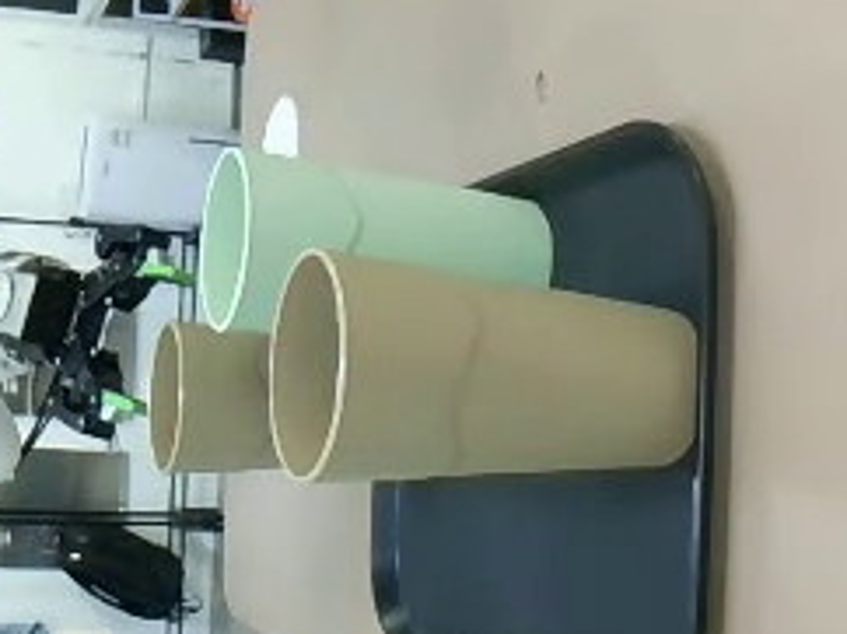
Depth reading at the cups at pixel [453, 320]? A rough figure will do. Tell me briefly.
Depth: 44 centimeters.
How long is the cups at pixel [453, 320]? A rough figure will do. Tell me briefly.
Best guess, 17 centimeters.
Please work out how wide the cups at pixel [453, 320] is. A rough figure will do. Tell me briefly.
About 7 centimeters across.
